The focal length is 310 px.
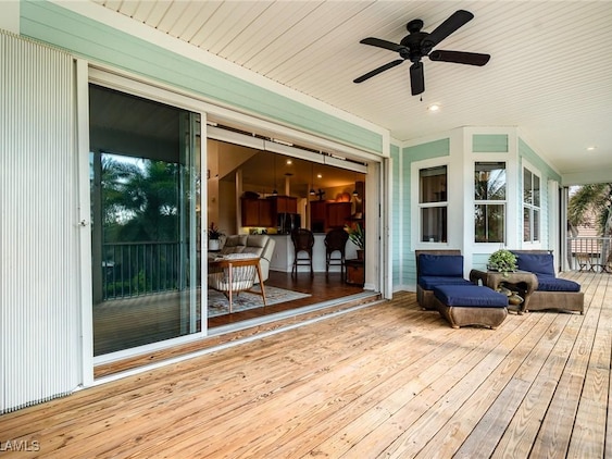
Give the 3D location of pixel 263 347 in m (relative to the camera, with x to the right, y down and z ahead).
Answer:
(-0.42, 1.18, 3.15)

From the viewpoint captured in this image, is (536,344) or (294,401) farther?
(536,344)

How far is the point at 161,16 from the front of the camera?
103 inches

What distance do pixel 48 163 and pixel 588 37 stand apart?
4579 millimetres

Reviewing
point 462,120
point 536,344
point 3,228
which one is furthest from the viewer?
point 462,120

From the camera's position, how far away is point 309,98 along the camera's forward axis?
4.11 m

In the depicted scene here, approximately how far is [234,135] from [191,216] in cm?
116

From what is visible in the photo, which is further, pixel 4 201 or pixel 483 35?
pixel 483 35

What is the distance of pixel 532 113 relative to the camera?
469 cm

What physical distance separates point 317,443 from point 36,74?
9.65ft

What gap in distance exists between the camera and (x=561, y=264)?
9144mm

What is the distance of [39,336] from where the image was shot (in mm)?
2138

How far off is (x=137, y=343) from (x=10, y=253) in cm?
116

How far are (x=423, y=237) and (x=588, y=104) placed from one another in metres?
3.02

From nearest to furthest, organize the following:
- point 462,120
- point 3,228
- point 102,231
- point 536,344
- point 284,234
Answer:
point 3,228 → point 102,231 → point 536,344 → point 462,120 → point 284,234

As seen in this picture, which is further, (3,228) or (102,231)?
(102,231)

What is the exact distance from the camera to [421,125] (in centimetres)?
524

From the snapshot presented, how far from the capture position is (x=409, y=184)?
19.9 feet

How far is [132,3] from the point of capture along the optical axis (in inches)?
97.3

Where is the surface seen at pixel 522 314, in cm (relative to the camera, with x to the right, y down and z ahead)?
(305, 120, 436)

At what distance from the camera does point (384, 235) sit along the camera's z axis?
532 cm

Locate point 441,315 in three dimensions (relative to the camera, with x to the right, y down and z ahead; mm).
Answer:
(1818, 1155, 4157)

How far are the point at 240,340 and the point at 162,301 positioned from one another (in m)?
0.89
